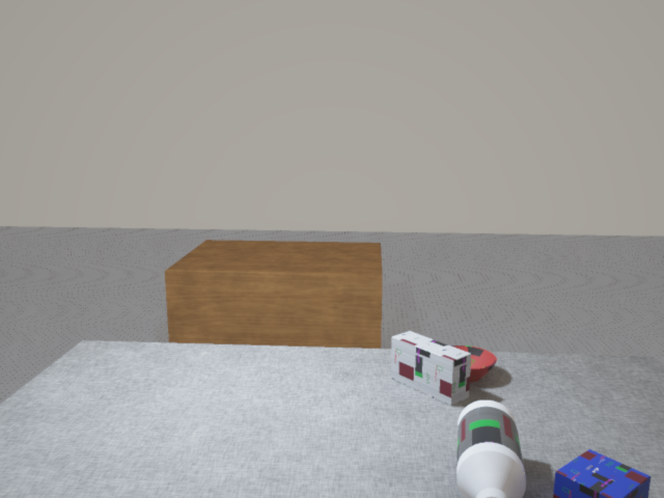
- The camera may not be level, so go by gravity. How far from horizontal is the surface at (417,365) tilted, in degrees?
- 90°.
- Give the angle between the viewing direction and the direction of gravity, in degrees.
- 77°.
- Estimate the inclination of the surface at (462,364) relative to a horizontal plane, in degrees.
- 90°.
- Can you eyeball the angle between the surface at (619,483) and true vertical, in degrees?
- 90°.
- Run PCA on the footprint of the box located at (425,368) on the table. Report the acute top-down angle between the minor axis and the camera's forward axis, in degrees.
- 50°.
